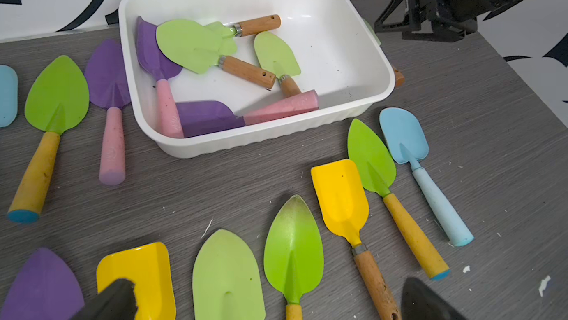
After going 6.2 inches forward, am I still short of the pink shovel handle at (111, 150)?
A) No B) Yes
B
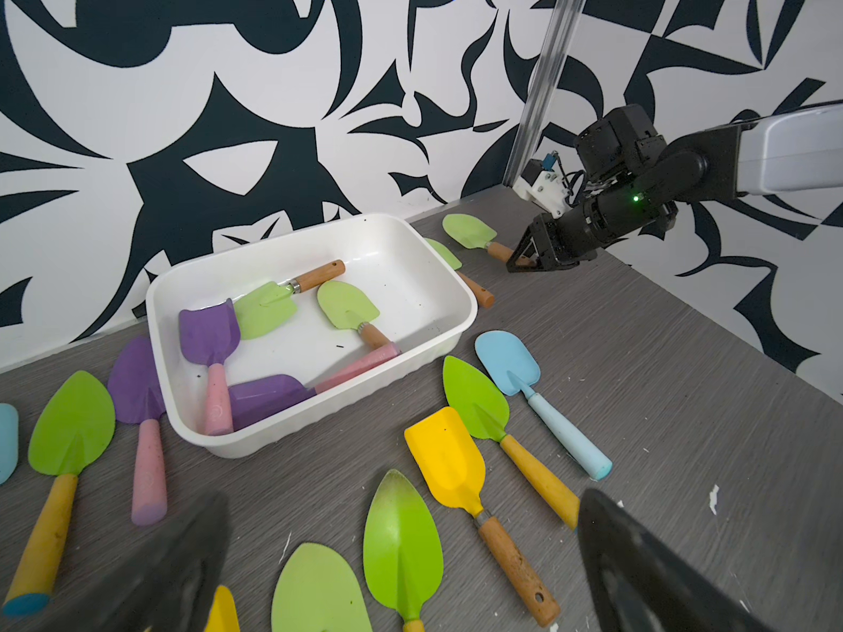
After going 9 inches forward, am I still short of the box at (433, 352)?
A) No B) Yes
B
